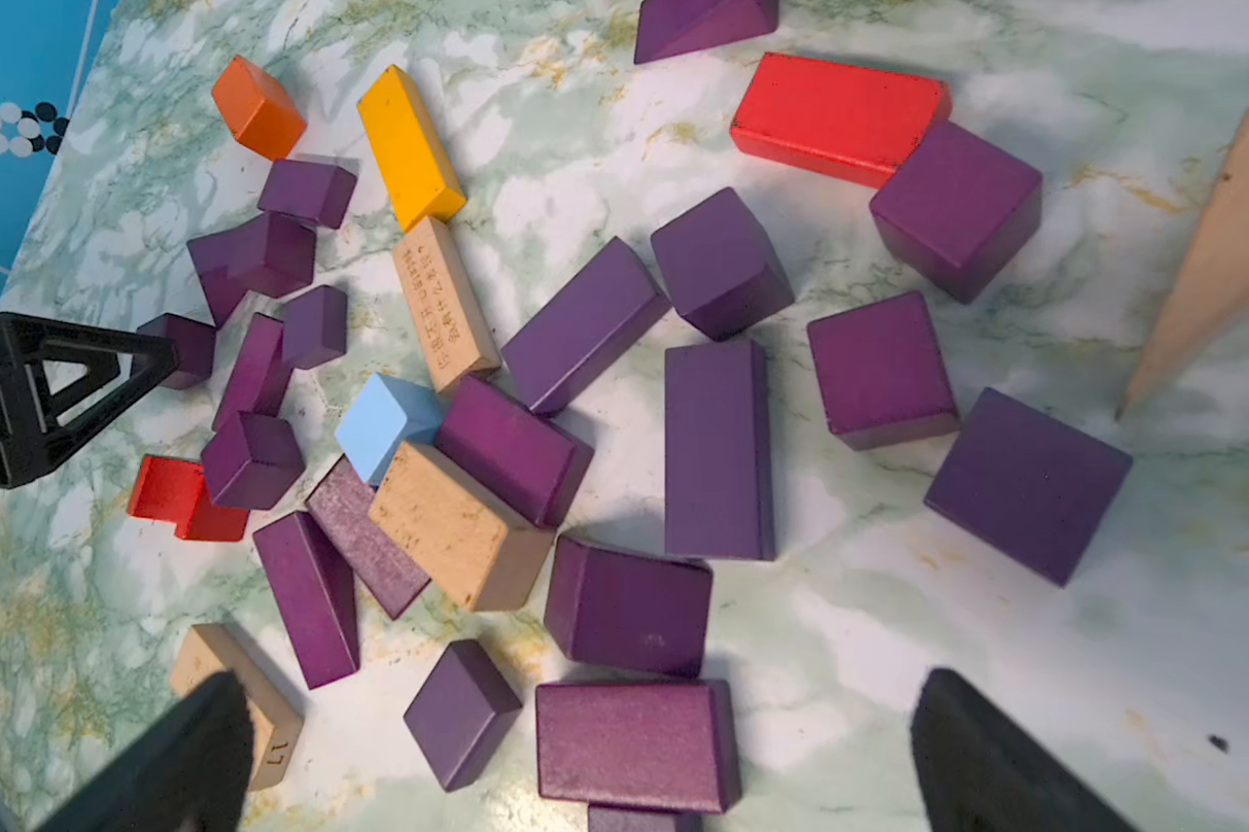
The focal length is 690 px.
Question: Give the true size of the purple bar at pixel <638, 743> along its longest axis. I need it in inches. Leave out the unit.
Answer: 2.3

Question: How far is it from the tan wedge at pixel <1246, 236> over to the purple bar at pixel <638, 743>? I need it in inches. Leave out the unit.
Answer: 7.1

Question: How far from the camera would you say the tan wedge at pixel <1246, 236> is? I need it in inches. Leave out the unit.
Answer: 5.6

